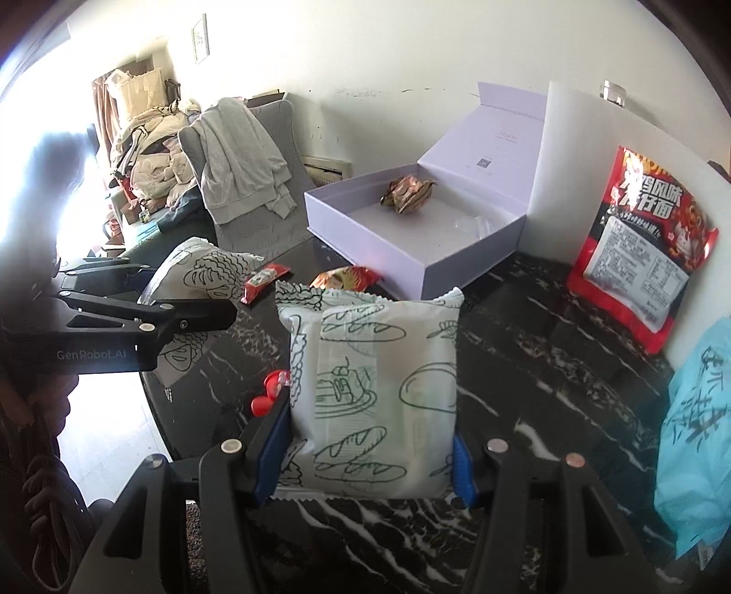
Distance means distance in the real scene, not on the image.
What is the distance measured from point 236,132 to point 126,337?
3.004ft

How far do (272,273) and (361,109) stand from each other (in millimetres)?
738

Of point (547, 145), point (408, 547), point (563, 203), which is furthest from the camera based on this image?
point (563, 203)

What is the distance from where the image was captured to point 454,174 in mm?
386

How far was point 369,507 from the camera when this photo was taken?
15.5cm

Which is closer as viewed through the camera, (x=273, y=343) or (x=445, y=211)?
(x=273, y=343)

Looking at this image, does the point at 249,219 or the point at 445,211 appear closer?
the point at 445,211

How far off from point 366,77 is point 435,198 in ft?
1.85

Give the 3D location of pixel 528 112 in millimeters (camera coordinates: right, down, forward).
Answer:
(306, -377, 347)

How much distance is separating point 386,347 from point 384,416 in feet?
0.08

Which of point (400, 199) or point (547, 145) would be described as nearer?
point (547, 145)

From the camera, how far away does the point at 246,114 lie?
699 millimetres

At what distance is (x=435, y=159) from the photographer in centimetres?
41.3

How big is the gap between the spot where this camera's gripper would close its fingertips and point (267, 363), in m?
0.14

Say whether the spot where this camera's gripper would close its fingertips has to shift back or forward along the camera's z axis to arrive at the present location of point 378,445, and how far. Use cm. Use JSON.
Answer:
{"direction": "back", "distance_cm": 4.5}

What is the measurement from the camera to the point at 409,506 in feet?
0.50

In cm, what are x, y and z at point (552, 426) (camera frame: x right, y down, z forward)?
(15.5, 9.0, 17.9)

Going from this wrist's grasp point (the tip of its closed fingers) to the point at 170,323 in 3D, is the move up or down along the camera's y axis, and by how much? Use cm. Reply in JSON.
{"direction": "up", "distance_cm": 3.3}

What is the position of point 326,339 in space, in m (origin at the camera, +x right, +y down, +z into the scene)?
(-0.012, 0.008, 0.097)

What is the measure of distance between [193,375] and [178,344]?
0.12 metres

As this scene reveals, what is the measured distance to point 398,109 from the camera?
63.9 cm

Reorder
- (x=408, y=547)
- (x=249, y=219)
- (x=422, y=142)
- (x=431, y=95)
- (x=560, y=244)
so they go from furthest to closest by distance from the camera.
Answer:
(x=249, y=219), (x=422, y=142), (x=431, y=95), (x=560, y=244), (x=408, y=547)

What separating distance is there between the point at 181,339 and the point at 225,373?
10.7 centimetres

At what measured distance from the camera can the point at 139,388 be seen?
3.337 feet

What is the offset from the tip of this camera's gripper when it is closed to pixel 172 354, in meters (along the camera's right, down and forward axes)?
(-0.108, -0.015, 0.000)

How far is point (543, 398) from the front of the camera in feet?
0.65

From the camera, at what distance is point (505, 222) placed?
35.2 centimetres
